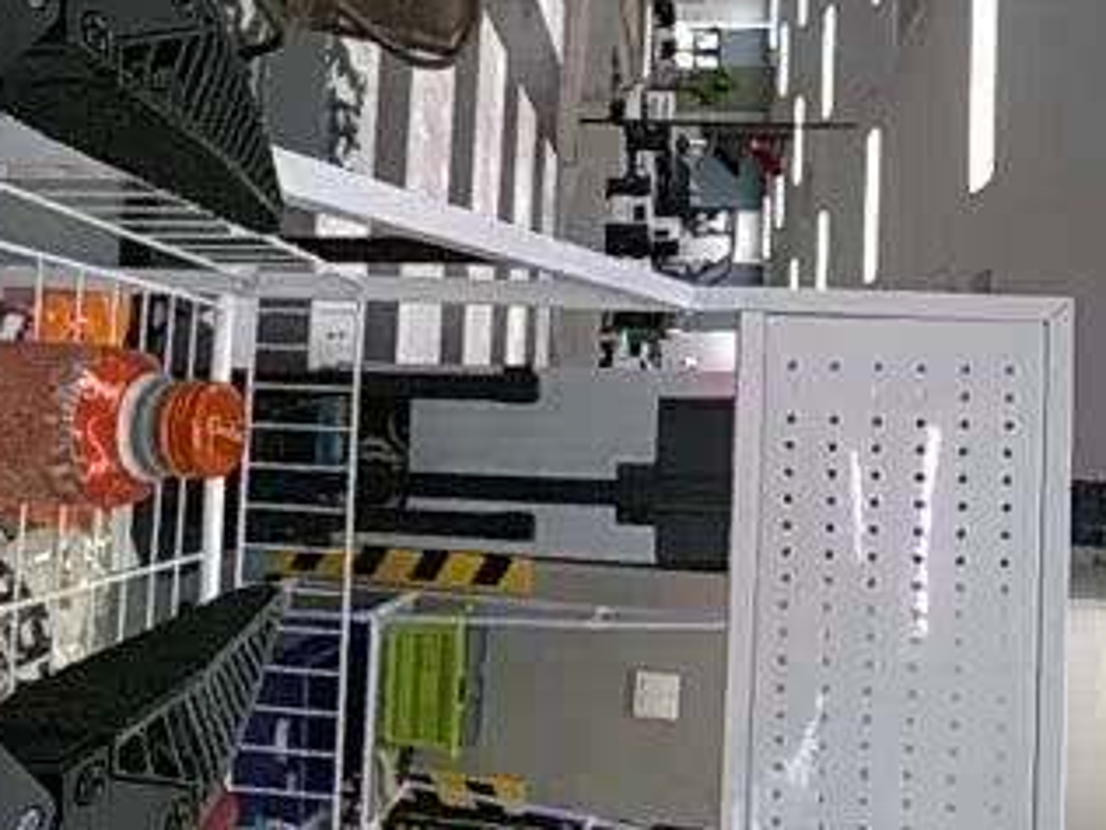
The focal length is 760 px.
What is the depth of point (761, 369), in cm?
46.6
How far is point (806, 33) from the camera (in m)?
7.374
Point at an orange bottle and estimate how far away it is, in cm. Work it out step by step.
Position in the image: (43, 429)
Edges: (96, 348), (96, 509)
Apparent span = 509 - 348 = 161 px
Physical span ≈ 5.9 cm
Depth = focal length × physical span / apparent span = 760 × 5.9 / 161 = 27.9 cm
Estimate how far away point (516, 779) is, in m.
2.090
